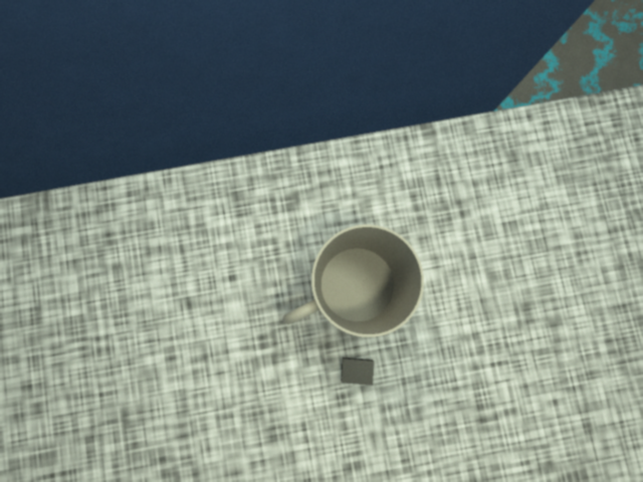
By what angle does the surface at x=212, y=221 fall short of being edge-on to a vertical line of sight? 90 degrees
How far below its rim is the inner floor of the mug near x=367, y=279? 3.8 in
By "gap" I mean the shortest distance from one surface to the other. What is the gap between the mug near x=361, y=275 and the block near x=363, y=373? 1.3 in
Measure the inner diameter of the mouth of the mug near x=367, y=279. 3.4 in
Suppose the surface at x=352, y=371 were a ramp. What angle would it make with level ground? 0 degrees
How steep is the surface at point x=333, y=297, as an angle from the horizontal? 0 degrees
